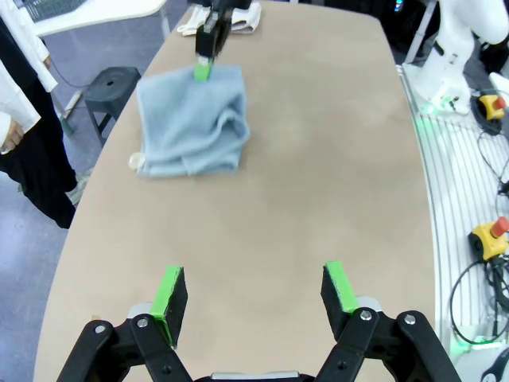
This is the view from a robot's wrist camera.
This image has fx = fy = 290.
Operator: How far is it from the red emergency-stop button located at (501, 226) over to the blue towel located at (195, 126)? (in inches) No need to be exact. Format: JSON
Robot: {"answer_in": 26}
